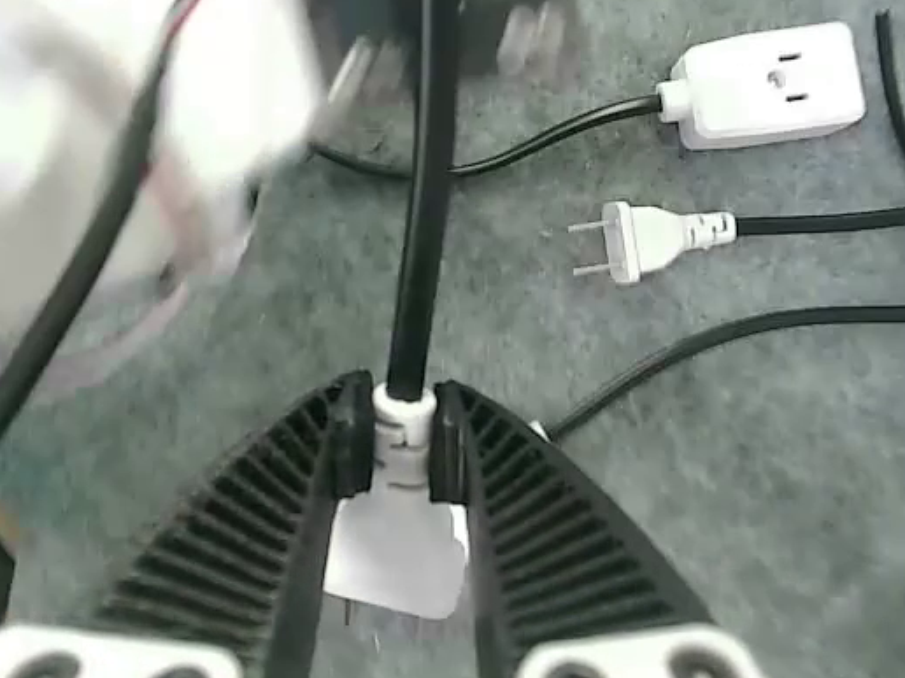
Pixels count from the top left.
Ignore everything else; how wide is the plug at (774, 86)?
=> ~3.2 cm
